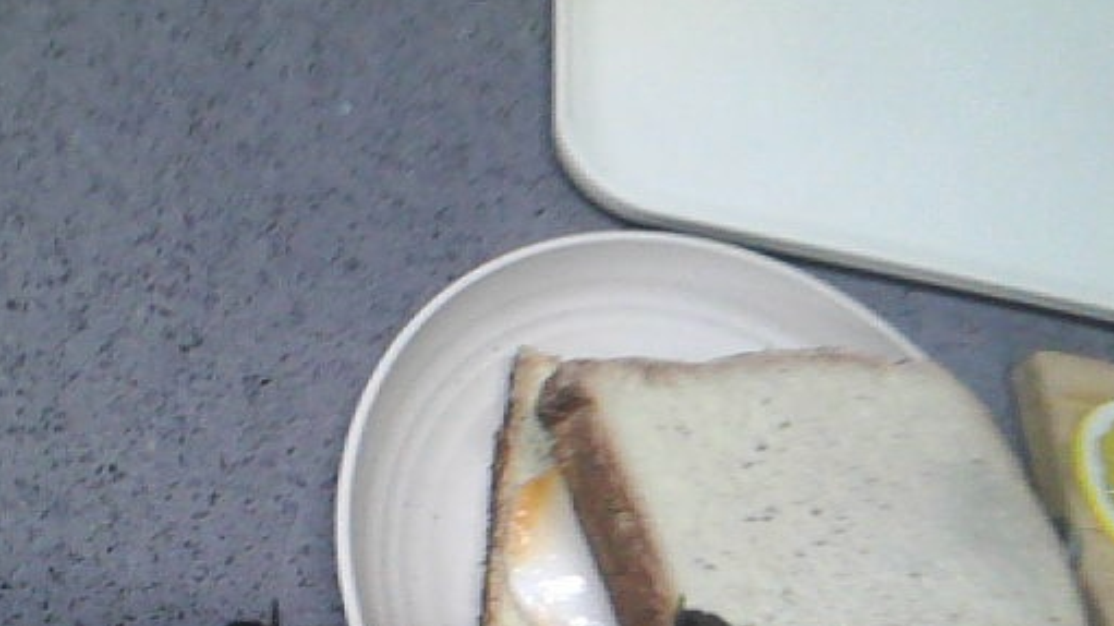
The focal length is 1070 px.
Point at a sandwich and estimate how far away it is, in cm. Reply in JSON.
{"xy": [833, 500], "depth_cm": 26.1}
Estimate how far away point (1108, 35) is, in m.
0.468
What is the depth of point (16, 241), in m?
0.288
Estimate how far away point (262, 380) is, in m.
0.287
